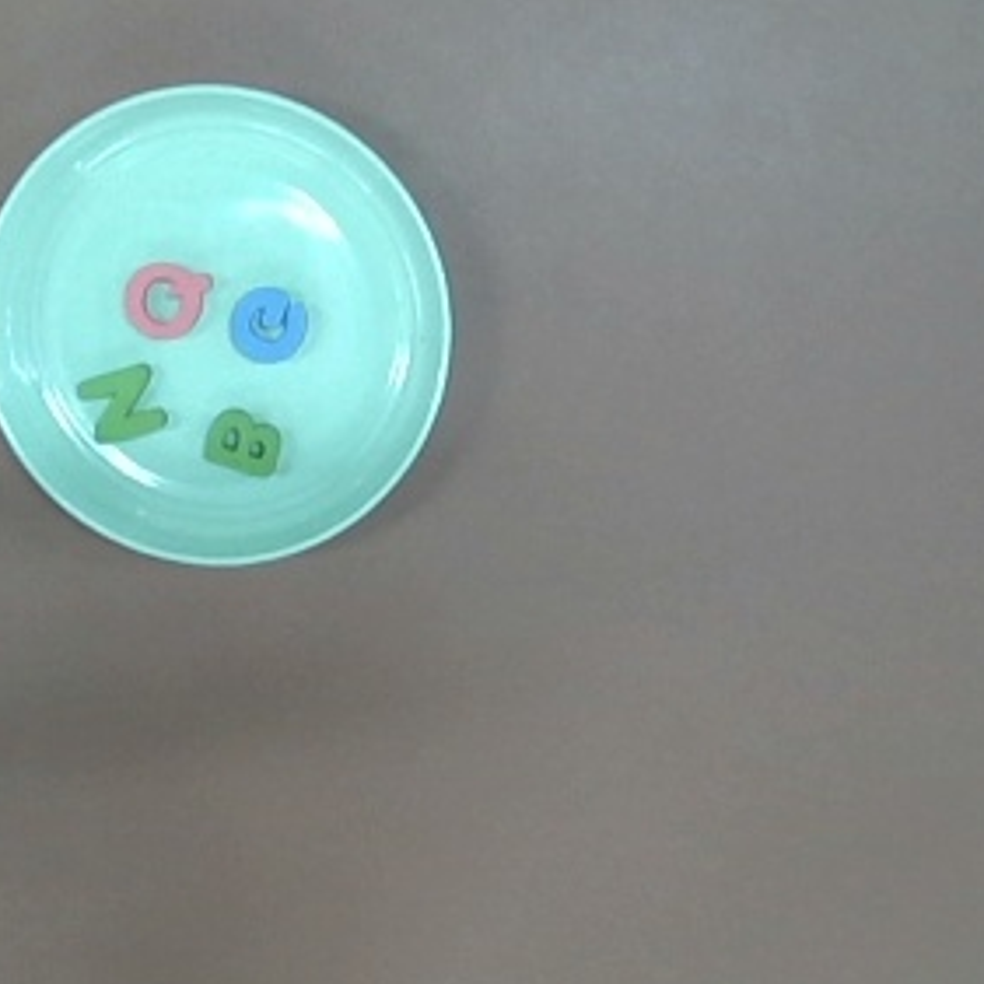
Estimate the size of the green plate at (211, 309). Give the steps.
Actual size ~ 19.7 cm
Edge pixels: (43, 155), (383, 495)
Size in pixels = sqrt((383 - 43)**2 + (495 - 155)**2) = 481 px
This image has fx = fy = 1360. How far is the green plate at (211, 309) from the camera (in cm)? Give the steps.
Distance from the camera = focal length * actual size / size in pixels = 1360 * 19.7 / 481 = 55.7 cm
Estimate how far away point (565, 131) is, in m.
0.57
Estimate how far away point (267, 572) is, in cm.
61.4
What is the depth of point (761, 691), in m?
0.63
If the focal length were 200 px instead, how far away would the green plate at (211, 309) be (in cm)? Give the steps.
Distance from the camera = focal length * actual size / size in pixels = 200 * 19.7 / 481 = 8.2 cm
